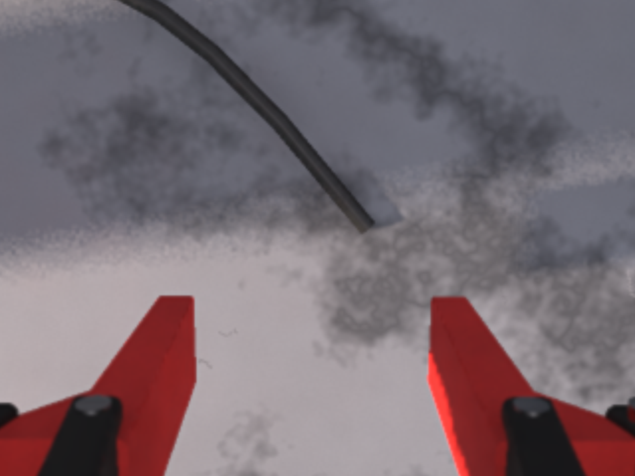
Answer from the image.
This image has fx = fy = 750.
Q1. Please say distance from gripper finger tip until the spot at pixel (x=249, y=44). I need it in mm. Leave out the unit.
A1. 71

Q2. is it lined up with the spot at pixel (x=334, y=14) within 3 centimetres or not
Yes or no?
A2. No

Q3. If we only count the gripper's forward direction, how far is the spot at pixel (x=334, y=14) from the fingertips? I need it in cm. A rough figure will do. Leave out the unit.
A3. 4

